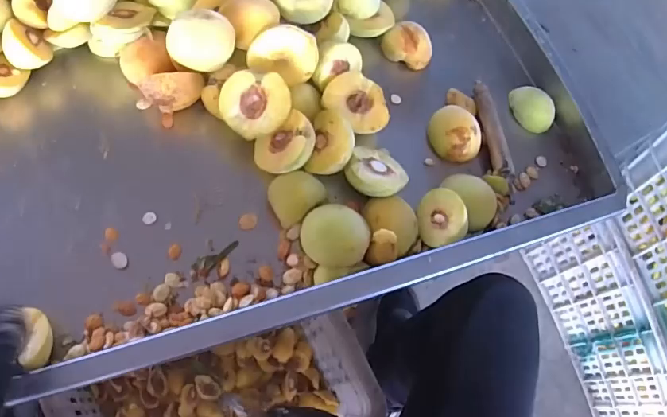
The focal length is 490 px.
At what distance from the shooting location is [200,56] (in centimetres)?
41.4

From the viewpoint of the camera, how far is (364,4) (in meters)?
0.504

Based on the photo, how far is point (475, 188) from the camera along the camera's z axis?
0.467 m

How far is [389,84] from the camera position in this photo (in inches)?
21.47

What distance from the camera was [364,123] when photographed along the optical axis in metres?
0.468

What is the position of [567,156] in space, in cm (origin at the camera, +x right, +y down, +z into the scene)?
(28.9, -7.5, 55.0)

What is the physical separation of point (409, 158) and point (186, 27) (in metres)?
0.251

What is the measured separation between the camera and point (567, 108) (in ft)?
1.746

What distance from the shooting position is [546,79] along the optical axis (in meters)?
0.550

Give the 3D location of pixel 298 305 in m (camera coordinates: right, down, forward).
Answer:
(-0.027, 0.075, 0.375)

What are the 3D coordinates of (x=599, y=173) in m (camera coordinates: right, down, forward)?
(0.314, -0.056, 0.510)

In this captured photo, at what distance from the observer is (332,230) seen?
1.337 feet

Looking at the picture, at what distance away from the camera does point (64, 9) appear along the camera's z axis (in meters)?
0.394

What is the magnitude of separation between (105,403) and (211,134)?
1.365 feet
